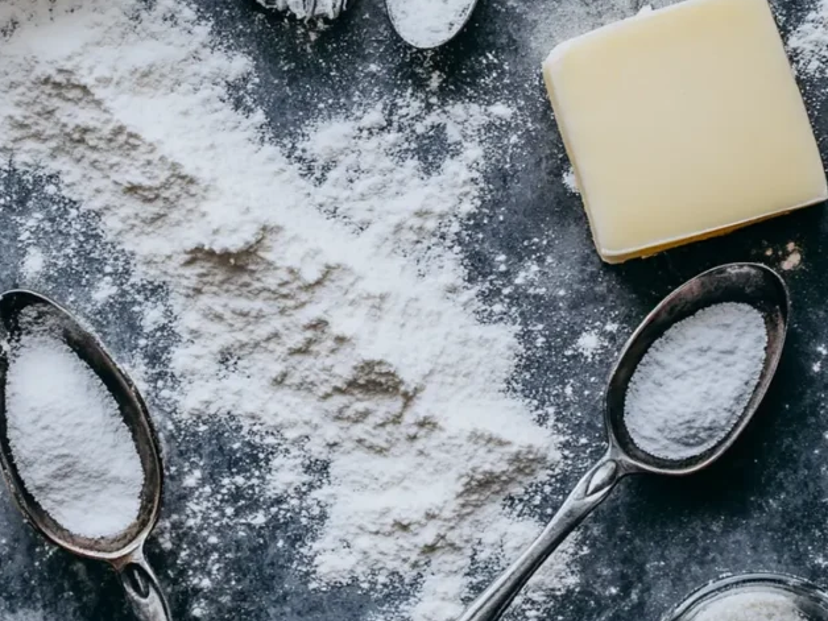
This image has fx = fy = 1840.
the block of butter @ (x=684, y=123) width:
6.2cm
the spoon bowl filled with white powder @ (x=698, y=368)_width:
3.8cm
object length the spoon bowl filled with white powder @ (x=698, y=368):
6.2cm
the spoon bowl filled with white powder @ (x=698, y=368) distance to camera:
49.0cm
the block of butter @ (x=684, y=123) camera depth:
48.2cm
